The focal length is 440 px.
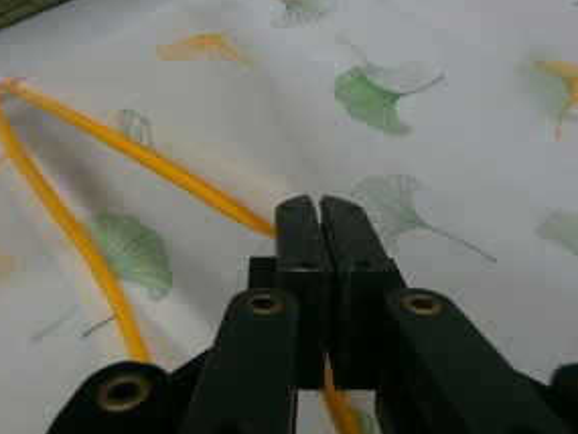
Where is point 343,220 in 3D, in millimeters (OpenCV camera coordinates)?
(12, 1, 95)

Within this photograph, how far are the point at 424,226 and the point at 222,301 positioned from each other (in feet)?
0.282

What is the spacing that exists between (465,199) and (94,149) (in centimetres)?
16.8

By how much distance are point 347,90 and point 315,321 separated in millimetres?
171

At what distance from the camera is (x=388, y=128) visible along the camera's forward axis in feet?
0.691

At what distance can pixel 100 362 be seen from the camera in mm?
149

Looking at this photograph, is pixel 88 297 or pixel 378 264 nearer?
pixel 378 264

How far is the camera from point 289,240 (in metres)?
0.089

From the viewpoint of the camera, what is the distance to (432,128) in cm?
21.1

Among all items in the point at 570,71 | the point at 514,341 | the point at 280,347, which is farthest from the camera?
the point at 570,71

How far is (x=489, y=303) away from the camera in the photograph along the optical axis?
16.2 cm

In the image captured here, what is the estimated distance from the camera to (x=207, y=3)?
0.897ft

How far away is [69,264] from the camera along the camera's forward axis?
169mm

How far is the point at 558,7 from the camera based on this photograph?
268 mm

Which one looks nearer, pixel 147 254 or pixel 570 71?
pixel 147 254

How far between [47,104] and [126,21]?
8.2 centimetres

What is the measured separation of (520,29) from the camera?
255mm

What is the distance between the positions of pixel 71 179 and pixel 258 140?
0.282ft

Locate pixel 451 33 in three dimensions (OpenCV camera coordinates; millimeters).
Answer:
(93, -106, 253)

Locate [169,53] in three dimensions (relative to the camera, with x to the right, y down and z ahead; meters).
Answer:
(-0.068, -0.092, 0.243)

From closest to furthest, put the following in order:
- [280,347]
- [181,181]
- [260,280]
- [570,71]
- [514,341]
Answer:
[280,347] < [260,280] < [514,341] < [181,181] < [570,71]

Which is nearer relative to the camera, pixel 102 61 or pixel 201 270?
pixel 201 270

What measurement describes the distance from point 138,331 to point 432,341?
0.121 m
